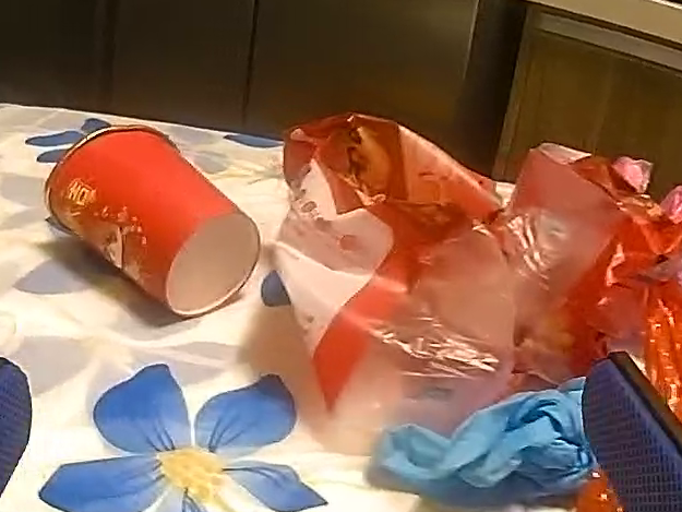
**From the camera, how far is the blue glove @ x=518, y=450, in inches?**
About 7.8 inches

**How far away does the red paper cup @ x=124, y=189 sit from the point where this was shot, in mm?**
About 288 millimetres

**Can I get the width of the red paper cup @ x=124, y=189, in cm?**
About 5.6 centimetres

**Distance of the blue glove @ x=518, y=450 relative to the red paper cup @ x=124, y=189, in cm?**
About 19.2 centimetres

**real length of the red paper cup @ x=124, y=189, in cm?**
About 10.2 centimetres

